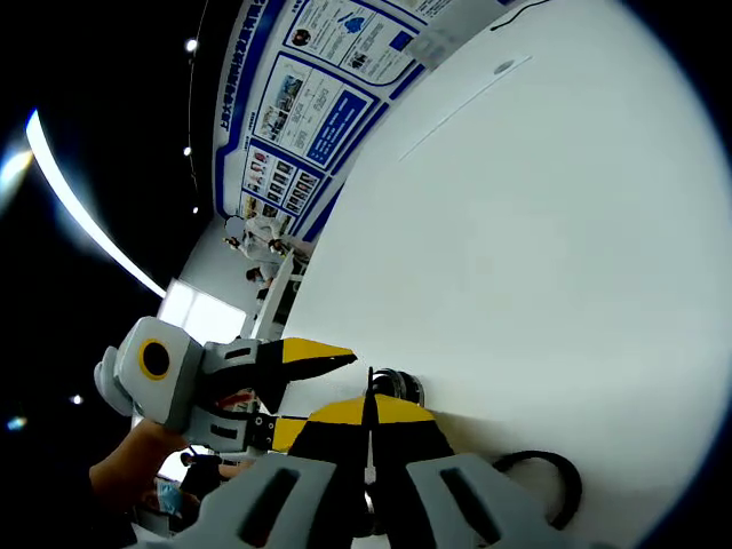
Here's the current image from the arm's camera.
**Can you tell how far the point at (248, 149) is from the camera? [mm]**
Maybe 2339 mm.

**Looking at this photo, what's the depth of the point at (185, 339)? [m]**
Depth: 0.140 m.

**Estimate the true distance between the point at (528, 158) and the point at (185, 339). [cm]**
That's roughly 28.2 cm.

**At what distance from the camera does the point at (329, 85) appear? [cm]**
Maybe 156.8 cm.

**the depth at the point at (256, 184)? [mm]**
Estimated at 2911 mm.

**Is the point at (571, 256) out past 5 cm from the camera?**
yes

